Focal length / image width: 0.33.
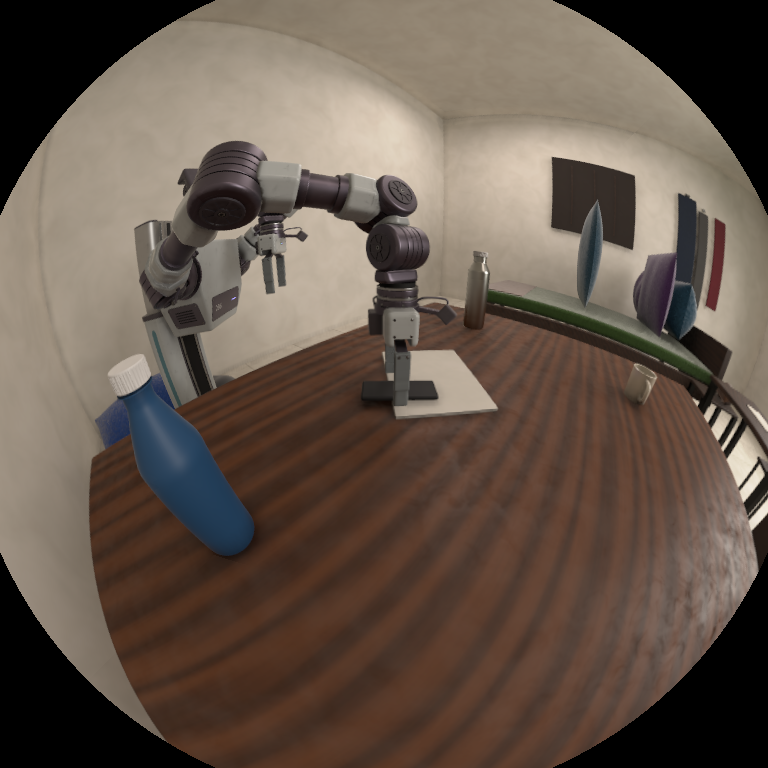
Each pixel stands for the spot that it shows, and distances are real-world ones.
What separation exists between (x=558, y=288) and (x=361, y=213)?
4591 millimetres

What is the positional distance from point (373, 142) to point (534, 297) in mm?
2896

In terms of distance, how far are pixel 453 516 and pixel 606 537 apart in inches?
8.62

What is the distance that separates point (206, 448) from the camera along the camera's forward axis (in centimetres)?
17.6

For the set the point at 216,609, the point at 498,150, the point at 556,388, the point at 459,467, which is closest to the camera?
the point at 216,609

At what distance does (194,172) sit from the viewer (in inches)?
14.89

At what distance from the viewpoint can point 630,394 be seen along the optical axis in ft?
1.434

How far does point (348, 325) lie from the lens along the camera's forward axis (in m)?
3.199

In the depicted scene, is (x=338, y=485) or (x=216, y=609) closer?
(x=216, y=609)

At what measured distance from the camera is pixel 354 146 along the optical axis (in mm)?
2128

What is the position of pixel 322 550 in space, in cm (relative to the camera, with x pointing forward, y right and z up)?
(22.2, -6.5, -17.6)

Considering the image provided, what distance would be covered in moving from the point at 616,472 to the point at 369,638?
42.4 centimetres

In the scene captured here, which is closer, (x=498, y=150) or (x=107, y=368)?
(x=107, y=368)

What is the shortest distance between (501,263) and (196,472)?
16.224 feet

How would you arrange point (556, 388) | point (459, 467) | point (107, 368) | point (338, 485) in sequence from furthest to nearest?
1. point (107, 368)
2. point (556, 388)
3. point (459, 467)
4. point (338, 485)

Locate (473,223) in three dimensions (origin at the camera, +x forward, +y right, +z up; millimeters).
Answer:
(3859, 1673, 3000)

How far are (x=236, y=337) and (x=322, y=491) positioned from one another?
7.642 ft

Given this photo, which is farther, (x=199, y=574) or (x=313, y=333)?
(x=313, y=333)

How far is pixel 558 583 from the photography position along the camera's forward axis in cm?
16.2

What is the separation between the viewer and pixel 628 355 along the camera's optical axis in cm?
159.4

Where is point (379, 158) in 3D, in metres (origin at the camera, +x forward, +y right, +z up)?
(2.482, -0.061, 3.080)

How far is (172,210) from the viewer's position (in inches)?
45.43

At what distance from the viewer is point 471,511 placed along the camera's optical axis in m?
0.262
